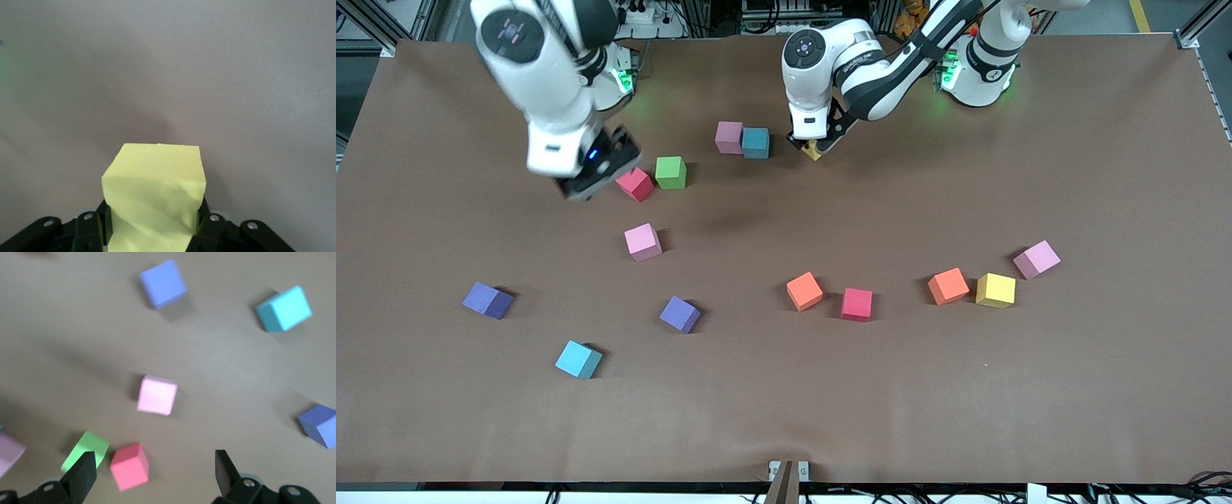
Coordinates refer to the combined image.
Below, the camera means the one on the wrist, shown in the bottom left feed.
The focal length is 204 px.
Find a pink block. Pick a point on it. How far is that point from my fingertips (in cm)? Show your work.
Where the fingertips would meet: pixel (155, 452), depth ~ 16.4 cm
Pink block: pixel (157, 395), depth ~ 38.3 cm
Forward = object depth - fingertip depth = 38.3 - 16.4 = 21.9 cm
Right of the fingertips ~ -1.2 cm
Down from the fingertips ~ -2.9 cm
Distance = sqrt(forward**2 + right**2 + down**2) = sqrt(21.9**2 + (-1.2)**2 + (-2.9)**2) = 22.1 cm
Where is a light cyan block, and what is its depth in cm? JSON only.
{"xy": [284, 308], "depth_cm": 37.9}
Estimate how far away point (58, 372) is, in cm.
42.0
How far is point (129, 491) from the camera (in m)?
0.48
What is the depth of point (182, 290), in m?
0.36
